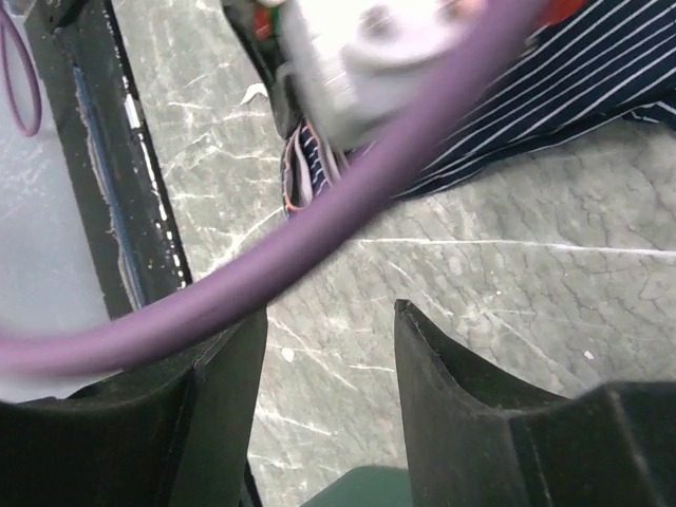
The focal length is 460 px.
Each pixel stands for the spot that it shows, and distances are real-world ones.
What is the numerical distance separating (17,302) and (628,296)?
61.5 centimetres

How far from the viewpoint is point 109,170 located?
1.345ft

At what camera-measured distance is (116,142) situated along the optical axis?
15.75 inches

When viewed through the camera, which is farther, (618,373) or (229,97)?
(229,97)

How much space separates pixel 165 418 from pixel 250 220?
259mm

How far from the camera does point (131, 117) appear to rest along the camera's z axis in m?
0.39

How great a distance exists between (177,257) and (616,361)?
30.7 centimetres

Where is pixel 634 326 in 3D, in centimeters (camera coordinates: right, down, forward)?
(12.9, 3.2, 19.5)

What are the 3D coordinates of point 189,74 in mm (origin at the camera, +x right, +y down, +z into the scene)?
(-111, -134, 342)

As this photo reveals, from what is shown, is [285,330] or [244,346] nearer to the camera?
[244,346]

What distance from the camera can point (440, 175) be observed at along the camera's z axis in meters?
0.23

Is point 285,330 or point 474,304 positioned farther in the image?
point 285,330

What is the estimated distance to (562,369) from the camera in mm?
214

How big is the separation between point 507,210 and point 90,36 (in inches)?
15.58

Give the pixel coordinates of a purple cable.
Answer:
(206,306)

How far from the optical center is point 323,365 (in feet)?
0.97

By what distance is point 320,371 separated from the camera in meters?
0.30

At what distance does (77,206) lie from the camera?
439 millimetres
